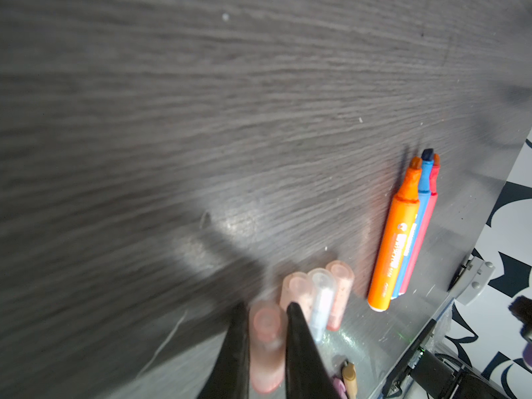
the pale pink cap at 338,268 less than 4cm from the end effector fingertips no
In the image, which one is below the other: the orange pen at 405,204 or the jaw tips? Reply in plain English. In the image, the jaw tips are below the orange pen at 405,204.
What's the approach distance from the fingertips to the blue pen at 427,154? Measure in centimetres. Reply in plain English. In the pointing direction, the distance still to close between the jaws and the blue pen at 427,154 is 7.2cm.
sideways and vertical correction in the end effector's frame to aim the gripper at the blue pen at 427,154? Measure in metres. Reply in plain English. The sideways and vertical offset from the gripper's axis to the blue pen at 427,154 is 0.103m to the right and 0.044m up.
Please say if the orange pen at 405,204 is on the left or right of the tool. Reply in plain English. With the gripper as reference, the orange pen at 405,204 sits to the right.
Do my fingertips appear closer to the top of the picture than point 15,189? No.
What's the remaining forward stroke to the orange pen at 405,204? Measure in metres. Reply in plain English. In the gripper's forward direction, the gap from the tips to the orange pen at 405,204 measures 0.060m.
